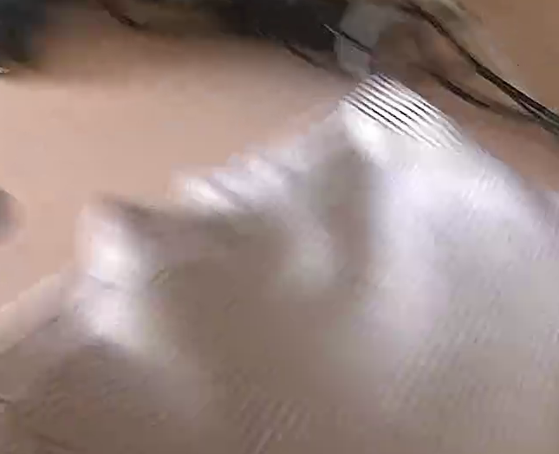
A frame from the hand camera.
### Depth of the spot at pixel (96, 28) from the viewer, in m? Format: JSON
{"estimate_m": 0.539}

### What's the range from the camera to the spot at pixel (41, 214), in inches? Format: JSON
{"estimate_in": 13.5}

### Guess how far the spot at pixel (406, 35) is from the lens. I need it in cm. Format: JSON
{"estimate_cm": 49.4}

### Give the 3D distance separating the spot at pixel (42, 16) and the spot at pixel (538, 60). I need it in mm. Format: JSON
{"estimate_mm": 383}

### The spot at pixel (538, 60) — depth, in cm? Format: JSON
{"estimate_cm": 49.1}

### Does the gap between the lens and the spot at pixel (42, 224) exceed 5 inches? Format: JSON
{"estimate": true}

